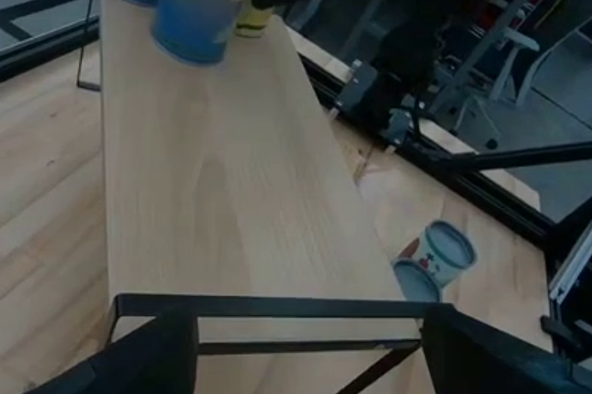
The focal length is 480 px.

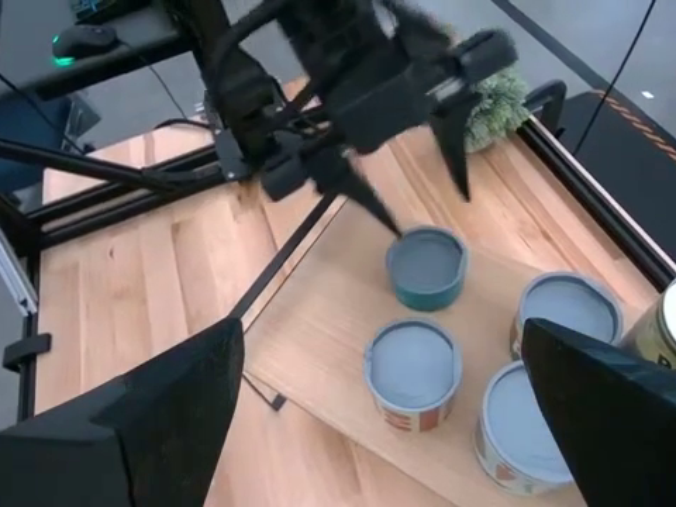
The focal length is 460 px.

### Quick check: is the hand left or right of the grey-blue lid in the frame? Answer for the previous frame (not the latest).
Left.

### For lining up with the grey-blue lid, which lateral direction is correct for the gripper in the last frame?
Right.

